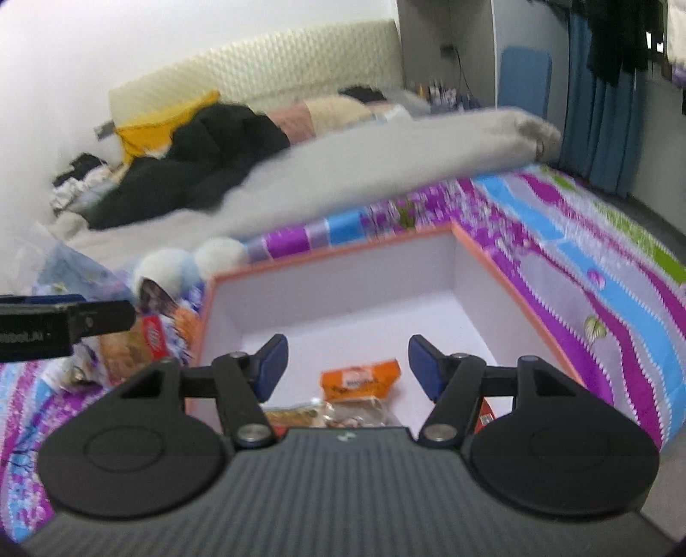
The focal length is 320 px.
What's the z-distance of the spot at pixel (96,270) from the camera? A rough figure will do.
Around 455 millimetres.
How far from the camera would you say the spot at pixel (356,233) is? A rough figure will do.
578 millimetres from the camera.
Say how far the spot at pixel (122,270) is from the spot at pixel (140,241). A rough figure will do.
Estimated: 114 millimetres.
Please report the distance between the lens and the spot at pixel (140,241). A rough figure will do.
Roughly 634 millimetres.
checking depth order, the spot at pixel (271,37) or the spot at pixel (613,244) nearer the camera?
The spot at pixel (613,244) is in front.
